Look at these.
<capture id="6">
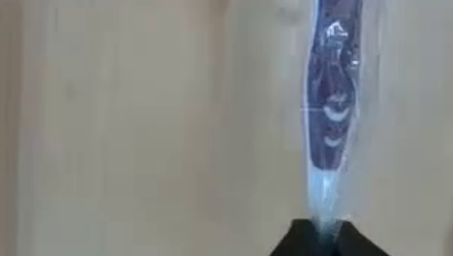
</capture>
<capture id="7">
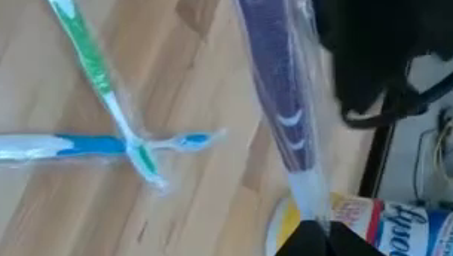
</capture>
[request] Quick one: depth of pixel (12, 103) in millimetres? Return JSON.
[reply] {"value_mm": 283}
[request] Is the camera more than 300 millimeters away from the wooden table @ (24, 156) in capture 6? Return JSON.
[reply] {"value": false}
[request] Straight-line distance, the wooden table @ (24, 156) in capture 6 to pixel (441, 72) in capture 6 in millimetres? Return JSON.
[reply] {"value_mm": 126}
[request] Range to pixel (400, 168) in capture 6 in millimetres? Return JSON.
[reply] {"value_mm": 151}
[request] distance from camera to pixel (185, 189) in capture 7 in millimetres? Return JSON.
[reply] {"value_mm": 382}
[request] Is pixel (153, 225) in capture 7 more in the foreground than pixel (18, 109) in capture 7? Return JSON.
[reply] {"value": false}
